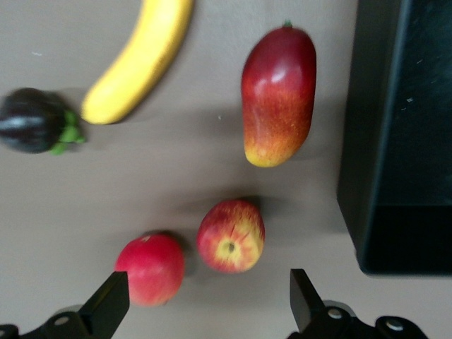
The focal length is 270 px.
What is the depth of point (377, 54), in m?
0.188
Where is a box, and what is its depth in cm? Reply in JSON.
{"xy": [402, 135], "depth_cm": 27.2}
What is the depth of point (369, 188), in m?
0.204
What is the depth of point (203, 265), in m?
0.354
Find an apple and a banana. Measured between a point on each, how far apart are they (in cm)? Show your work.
Apple: pixel (231, 236), depth ≈ 26.0 cm
Banana: pixel (139, 61), depth ≈ 23.3 cm
Offset across the image ≈ 17.5 cm
Depth offset = 26.0 − 23.3 = 2.7 cm
Straight-line distance = √(offset across the image² + depth offset²) = √(17.5² + 2.7²) = 17.7 cm
